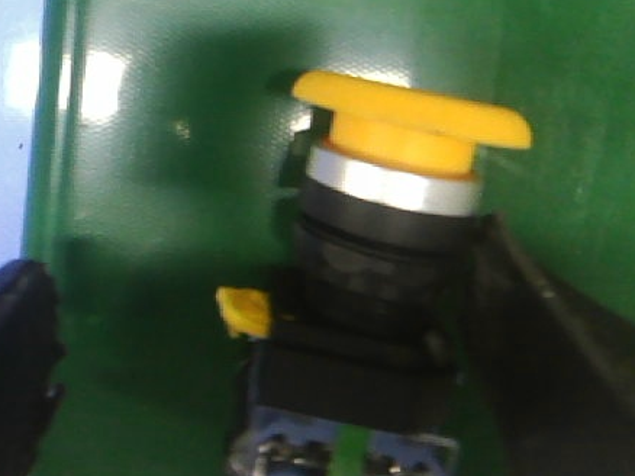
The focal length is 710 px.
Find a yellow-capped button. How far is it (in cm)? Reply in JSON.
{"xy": [422, 132], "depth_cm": 11.7}
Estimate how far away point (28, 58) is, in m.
0.204
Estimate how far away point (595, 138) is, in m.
0.143
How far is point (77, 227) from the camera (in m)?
0.144
